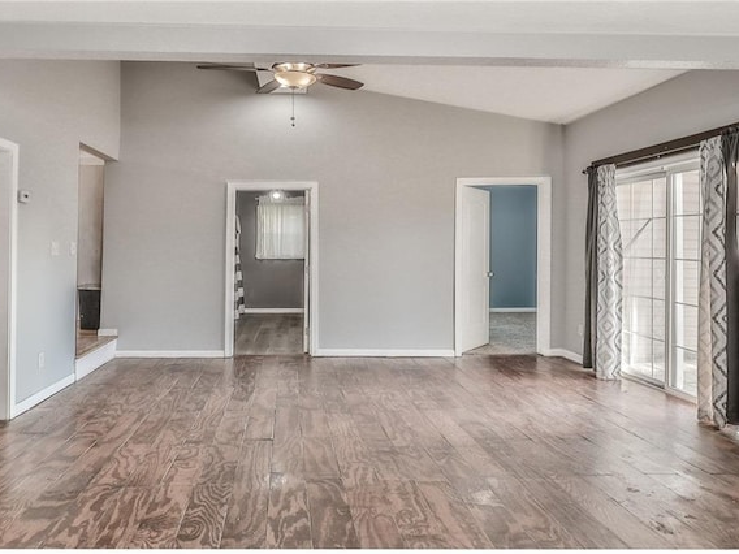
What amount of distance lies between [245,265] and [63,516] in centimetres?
881

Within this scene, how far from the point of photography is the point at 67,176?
5.43m

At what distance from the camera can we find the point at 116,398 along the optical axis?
502 cm

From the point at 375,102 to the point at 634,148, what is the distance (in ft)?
9.42

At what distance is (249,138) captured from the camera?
22.9 feet

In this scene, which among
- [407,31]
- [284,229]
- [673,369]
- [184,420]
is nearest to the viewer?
[407,31]

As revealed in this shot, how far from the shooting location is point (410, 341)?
706 centimetres

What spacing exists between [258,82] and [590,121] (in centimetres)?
362

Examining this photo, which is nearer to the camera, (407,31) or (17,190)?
(407,31)

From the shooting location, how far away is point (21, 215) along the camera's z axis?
4.58 m

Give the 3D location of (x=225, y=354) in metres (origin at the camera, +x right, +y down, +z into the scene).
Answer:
(-1.63, 0.88, 6.97)

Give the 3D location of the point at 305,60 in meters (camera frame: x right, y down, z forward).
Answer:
(-0.33, -1.10, 3.11)

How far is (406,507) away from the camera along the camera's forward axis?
9.32 ft

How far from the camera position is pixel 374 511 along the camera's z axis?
2799 mm

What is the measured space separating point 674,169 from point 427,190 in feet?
8.81

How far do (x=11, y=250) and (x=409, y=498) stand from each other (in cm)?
336

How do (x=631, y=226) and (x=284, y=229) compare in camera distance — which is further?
(x=284, y=229)

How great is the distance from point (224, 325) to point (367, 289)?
167 cm

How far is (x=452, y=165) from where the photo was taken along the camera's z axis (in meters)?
7.03

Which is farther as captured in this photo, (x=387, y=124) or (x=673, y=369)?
(x=387, y=124)

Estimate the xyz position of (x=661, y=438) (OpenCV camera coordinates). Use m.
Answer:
(1.89, 1.05, 3.94)

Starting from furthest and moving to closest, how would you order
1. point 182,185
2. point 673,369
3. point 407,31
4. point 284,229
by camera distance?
point 284,229
point 182,185
point 673,369
point 407,31

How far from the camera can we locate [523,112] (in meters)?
6.71
